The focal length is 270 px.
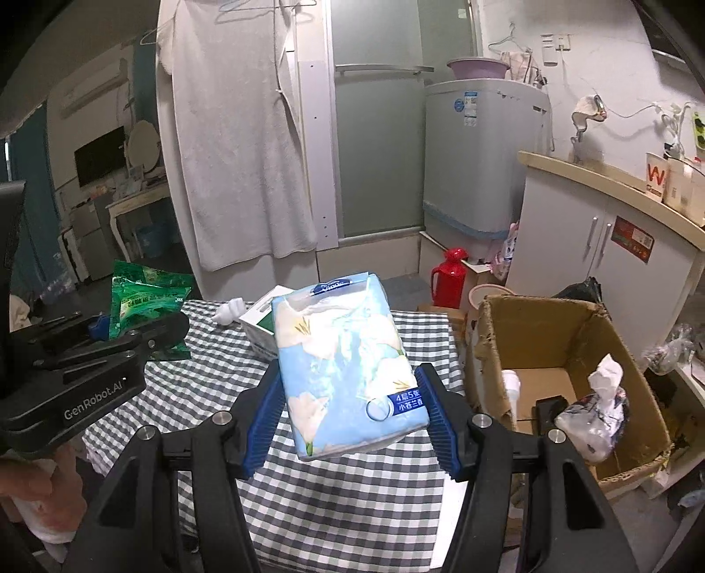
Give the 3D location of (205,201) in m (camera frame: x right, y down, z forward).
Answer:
(-0.593, -0.379, 0.936)

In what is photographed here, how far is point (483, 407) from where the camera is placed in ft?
0.846

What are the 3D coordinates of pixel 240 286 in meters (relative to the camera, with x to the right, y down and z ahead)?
(-0.543, -0.045, 1.248)

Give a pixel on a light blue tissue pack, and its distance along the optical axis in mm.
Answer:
(344, 366), 100 mm

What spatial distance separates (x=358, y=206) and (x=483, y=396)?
1160mm

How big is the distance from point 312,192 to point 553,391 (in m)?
1.151

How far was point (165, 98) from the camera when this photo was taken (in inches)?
26.37

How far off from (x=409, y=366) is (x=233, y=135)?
43.82 inches

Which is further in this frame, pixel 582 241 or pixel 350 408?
pixel 582 241

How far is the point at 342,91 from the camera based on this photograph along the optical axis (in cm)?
95.1

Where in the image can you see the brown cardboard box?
(617, 340)

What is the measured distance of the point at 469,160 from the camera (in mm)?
880

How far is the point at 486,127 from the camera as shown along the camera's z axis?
2.463 feet

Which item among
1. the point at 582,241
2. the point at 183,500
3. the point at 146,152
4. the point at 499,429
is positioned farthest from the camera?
the point at 146,152

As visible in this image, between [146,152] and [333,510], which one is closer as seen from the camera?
[333,510]

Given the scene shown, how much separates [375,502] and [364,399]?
221 mm

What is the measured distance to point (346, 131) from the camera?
1.061 metres

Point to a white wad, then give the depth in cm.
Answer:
(229, 310), 44.8 cm

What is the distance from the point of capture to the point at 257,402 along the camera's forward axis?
0.275ft

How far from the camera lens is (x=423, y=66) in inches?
37.27
